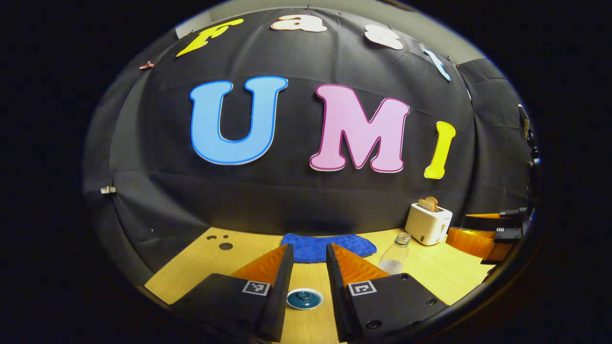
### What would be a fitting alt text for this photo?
A fisheye view past two gripper fingers shows a wooden table in front of a black backdrop with colourful letters.

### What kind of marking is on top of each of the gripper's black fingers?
A square black-and-white marker

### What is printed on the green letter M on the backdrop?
The large M is pink, not green, and no print is visible on it.

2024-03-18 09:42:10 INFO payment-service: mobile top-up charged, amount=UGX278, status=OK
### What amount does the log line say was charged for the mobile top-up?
UGX278

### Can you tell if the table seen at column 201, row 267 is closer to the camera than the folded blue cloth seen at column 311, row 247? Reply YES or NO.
YES

